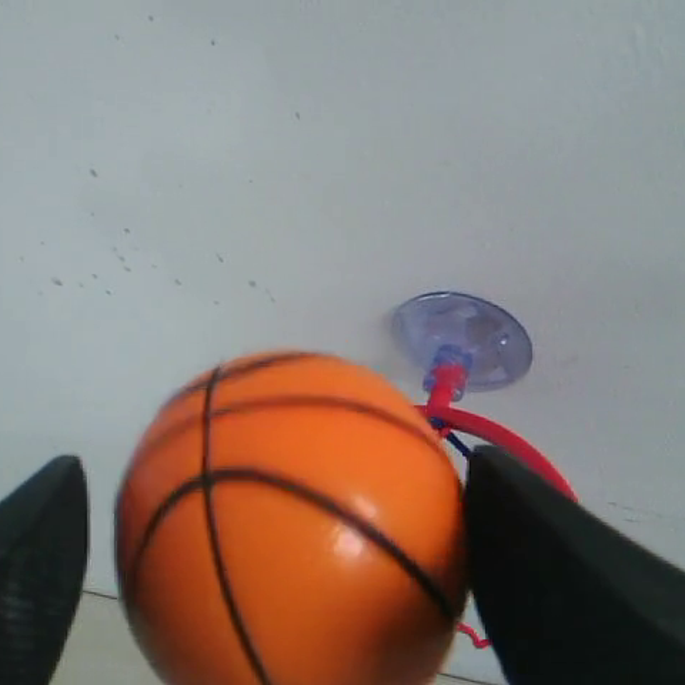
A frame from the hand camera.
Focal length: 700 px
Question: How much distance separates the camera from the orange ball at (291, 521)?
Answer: 9.2 centimeters.

